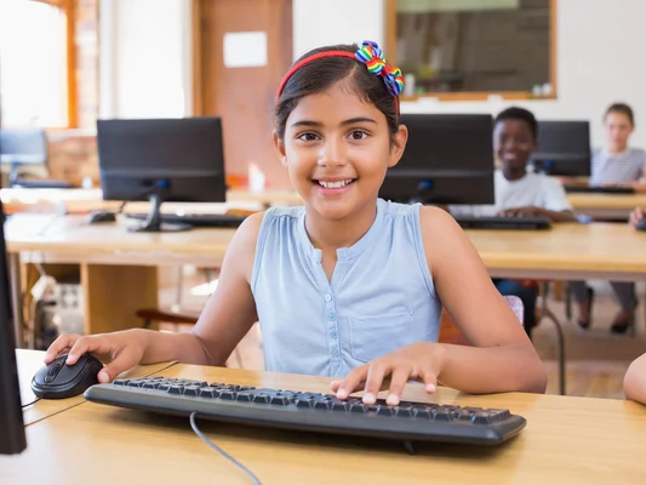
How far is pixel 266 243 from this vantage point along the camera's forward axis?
1387 mm

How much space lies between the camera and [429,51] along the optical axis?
6209 mm

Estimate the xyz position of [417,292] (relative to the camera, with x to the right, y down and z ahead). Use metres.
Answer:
(0.14, 0.08, 1.32)

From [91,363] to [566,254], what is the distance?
1.47m

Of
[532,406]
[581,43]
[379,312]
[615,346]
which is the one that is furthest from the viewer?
[581,43]

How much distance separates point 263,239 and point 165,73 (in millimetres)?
5702

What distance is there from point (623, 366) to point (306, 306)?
9.00 feet

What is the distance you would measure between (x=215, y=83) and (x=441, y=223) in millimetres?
5831

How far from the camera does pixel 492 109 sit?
6.08 meters

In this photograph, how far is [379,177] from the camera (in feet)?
4.20

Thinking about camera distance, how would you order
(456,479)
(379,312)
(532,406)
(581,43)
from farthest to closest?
(581,43)
(379,312)
(532,406)
(456,479)

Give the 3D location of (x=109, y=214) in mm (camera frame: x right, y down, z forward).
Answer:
(-792, -106, 3217)

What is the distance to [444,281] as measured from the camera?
130cm

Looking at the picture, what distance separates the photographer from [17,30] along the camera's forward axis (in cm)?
631

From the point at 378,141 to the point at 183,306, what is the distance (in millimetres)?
4093

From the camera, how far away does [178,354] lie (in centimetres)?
127

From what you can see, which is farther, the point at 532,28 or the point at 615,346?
the point at 532,28

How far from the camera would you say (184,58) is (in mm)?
6748

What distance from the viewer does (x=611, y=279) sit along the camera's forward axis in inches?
86.4

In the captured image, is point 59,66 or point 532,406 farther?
point 59,66

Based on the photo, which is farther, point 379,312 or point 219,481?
point 379,312

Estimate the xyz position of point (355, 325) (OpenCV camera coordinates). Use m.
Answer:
(0.05, 0.13, 1.32)

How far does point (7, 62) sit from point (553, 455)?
242 inches
